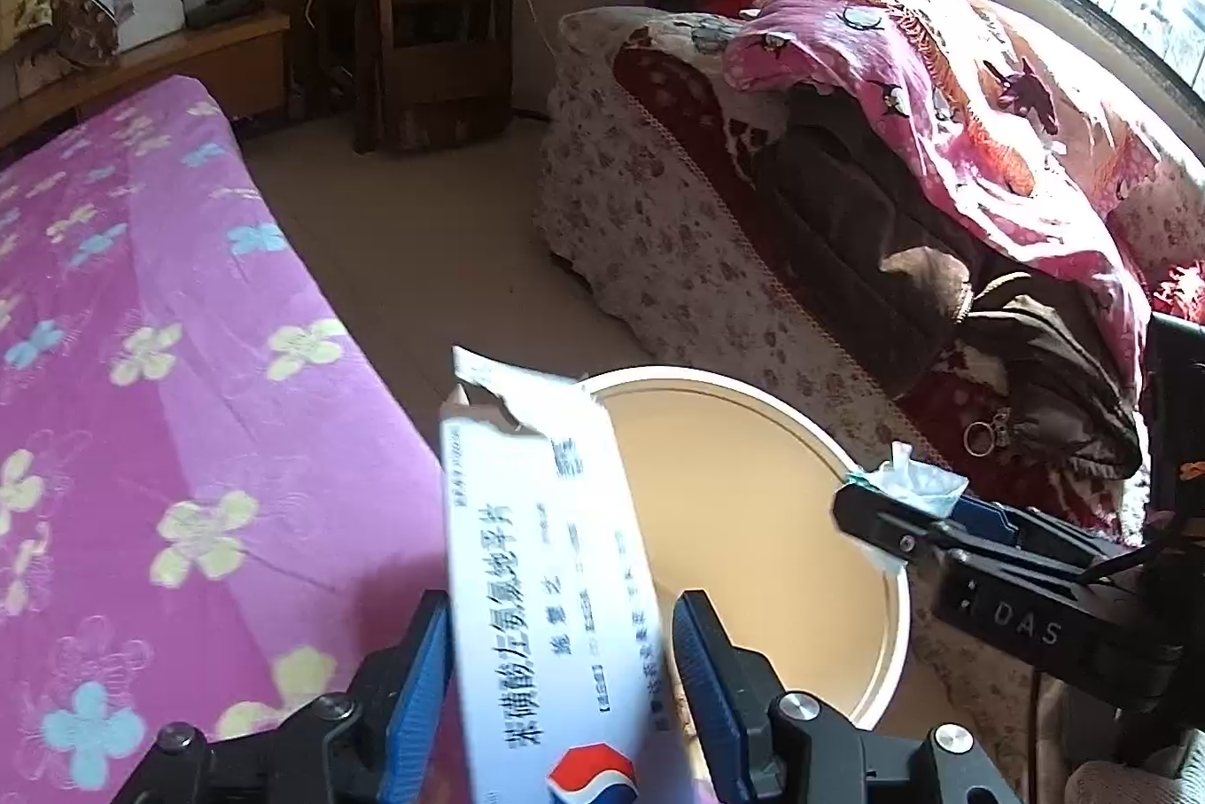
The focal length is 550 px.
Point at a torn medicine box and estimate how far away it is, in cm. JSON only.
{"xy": [579, 766], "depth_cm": 9.2}
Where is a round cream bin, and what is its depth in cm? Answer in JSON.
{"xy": [731, 474], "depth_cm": 39.3}
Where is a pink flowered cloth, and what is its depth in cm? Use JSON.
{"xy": [219, 506], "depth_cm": 16.1}
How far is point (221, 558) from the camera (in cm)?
15.2
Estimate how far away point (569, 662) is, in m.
0.103
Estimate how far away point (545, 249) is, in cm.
100.1
